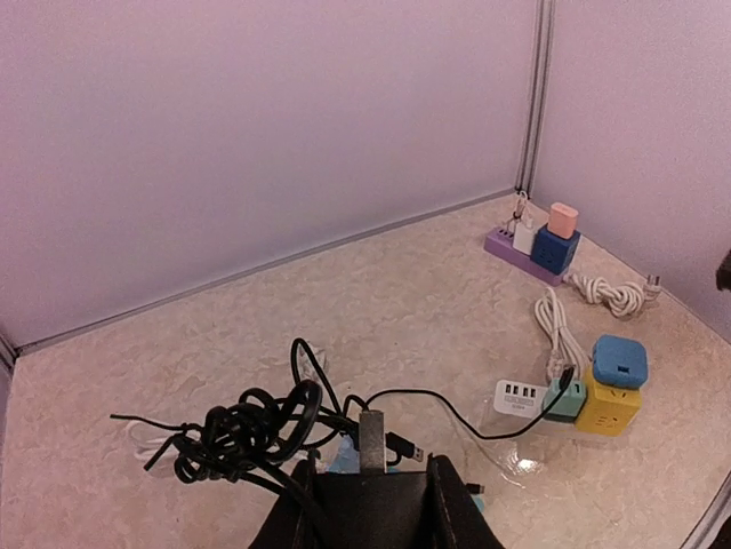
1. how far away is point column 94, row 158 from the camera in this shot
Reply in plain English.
Somewhere near 0.480 m.
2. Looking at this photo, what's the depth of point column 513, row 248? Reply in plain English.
I'd estimate 0.670 m.
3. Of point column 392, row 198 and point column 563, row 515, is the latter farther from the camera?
nope
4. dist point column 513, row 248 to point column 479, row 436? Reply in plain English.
0.357 m
